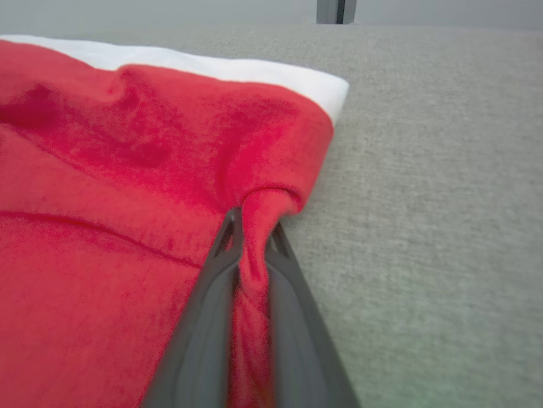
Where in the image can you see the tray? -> I can't find the tray in this picture.
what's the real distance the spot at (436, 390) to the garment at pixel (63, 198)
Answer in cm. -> Somewhere around 14.0 cm.
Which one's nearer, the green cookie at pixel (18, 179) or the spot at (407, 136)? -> The camera can't see the green cookie from here.
